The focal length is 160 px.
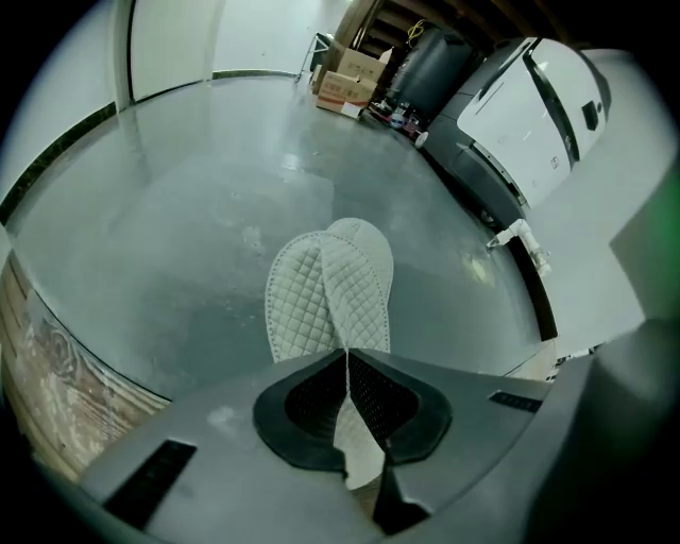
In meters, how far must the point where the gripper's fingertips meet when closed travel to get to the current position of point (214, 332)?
0.14

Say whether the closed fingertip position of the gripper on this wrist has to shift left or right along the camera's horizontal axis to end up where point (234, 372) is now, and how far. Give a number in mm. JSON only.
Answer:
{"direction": "left", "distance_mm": 112}

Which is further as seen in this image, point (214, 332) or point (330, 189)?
point (330, 189)

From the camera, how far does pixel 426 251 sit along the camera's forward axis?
1.022 feet

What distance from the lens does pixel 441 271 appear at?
30.2 centimetres

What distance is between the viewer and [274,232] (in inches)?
8.04

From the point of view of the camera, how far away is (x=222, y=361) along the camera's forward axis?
0.390 ft

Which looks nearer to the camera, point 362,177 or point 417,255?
point 417,255

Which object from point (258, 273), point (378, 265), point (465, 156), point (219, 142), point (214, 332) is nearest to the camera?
point (214, 332)

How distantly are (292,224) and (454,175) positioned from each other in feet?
2.42

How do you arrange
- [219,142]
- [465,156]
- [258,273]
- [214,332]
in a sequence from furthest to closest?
[465,156]
[219,142]
[258,273]
[214,332]

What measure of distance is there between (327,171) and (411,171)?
411 mm

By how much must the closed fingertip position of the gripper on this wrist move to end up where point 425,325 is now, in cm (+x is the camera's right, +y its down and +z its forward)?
(11.8, 3.1, 11.4)

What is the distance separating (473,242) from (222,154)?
0.74 m

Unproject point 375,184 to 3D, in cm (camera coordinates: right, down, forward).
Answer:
(7.9, -21.9, 36.7)

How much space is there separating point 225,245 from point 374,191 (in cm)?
32.0

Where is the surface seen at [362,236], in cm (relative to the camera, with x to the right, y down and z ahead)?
(2.8, -5.3, 23.6)

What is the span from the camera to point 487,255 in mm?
470

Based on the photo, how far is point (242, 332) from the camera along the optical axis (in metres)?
0.14

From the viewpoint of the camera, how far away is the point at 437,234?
14.40 inches

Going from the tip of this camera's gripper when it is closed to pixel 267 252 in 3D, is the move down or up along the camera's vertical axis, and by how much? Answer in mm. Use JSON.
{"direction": "up", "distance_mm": 77}

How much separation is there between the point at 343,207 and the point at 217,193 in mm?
214

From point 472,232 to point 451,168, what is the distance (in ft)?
1.03

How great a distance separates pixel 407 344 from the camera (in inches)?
7.81

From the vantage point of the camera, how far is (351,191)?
0.31 meters

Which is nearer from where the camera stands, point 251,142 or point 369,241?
point 369,241

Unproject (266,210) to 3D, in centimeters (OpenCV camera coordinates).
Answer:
(-11.6, -9.0, 21.5)
